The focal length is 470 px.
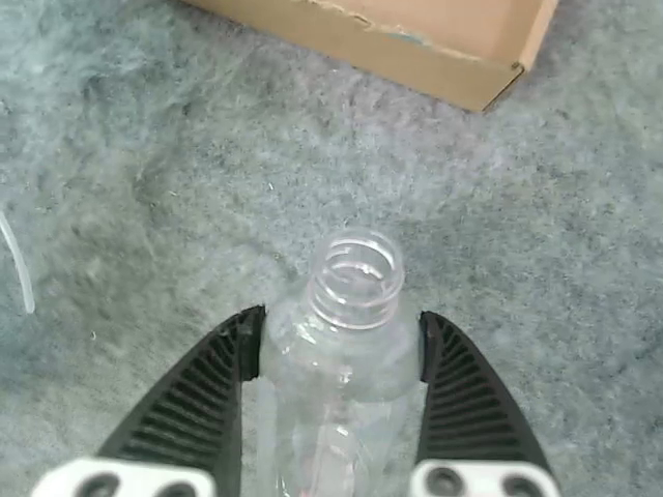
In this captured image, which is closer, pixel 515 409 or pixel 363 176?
pixel 515 409

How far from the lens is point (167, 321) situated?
0.212m

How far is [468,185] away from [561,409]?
106 millimetres

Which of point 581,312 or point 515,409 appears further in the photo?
point 581,312

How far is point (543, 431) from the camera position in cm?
20.6

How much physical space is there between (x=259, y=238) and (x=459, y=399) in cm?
13.2

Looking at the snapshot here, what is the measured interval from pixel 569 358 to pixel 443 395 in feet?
0.426

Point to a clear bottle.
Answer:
[352, 281]

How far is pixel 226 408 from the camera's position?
9.6 centimetres

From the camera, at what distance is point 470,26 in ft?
0.672

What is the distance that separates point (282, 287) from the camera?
0.210 metres

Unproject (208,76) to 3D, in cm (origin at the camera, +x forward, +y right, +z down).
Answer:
(21.1, -5.9, -7.8)

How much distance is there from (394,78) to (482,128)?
4.5cm

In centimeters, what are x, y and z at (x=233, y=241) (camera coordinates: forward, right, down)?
(21.1, -4.8, -0.3)

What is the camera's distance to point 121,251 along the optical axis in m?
0.213

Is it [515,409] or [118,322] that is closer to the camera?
[515,409]

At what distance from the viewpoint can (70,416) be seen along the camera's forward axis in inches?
8.45

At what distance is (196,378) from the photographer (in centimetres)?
10.1
